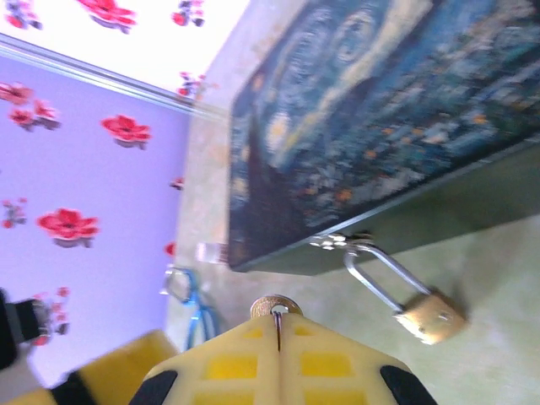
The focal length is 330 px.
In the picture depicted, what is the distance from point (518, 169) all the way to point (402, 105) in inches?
2.06

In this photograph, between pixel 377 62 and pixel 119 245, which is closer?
pixel 377 62

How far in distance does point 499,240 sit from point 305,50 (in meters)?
0.17

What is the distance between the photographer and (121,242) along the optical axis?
766 mm

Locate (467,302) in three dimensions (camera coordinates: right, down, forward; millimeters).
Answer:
(113, 57, 188)

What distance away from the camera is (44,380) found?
2.078 feet

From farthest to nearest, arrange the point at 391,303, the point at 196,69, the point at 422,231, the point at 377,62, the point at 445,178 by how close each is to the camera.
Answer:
the point at 196,69
the point at 391,303
the point at 422,231
the point at 377,62
the point at 445,178

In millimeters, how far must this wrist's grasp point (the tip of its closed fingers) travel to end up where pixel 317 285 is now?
218

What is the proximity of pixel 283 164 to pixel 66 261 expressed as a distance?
2.201 feet

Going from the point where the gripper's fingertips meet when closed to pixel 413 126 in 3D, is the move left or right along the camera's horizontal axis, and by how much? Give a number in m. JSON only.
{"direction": "right", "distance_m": 0.058}

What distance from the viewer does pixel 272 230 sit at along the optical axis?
22.4cm

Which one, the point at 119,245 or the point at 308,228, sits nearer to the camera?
the point at 308,228

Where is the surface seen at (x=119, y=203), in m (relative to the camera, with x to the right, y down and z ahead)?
(-0.367, 0.002, 0.786)

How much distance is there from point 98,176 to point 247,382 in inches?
32.63

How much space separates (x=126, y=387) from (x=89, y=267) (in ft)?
2.24

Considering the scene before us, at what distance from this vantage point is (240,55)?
0.61 metres

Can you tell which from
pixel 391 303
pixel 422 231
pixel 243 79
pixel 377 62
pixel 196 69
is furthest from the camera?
pixel 196 69

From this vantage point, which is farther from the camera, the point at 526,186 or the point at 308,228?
the point at 308,228

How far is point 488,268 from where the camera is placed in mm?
182

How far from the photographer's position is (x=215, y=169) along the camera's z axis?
0.61m

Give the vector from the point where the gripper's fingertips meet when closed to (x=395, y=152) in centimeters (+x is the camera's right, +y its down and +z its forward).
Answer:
(5.2, -5.9, 5.2)

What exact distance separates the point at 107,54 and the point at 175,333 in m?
0.65

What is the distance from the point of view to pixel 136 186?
817 mm

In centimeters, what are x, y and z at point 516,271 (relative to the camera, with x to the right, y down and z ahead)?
(12.8, 3.6, 17.0)

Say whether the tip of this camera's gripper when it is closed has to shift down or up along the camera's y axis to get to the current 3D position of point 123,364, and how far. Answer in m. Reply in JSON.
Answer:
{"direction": "down", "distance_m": 0.030}

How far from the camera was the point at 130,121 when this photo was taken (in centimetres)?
84.8

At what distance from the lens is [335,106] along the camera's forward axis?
0.19 metres
